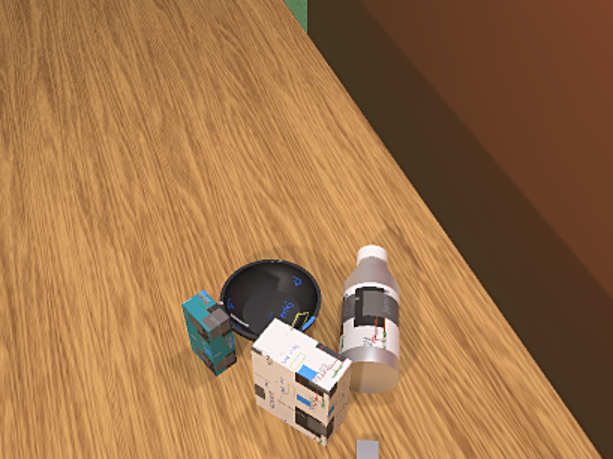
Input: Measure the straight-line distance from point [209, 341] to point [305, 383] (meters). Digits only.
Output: 0.101
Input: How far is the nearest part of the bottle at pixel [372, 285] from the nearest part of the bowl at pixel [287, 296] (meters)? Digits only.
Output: 0.019
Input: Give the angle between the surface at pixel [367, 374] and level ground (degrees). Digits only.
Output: 90
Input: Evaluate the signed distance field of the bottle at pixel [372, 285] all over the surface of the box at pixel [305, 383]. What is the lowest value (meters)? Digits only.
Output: 0.017
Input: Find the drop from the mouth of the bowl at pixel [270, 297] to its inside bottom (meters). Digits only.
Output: 0.024
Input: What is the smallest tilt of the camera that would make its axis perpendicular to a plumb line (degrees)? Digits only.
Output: 46
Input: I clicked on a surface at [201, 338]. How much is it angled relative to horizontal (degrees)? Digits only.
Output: 90
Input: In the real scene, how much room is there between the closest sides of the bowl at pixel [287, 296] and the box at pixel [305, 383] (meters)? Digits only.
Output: 0.022
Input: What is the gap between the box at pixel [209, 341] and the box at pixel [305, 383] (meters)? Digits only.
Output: 0.040
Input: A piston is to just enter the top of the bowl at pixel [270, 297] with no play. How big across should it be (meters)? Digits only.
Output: 0.088
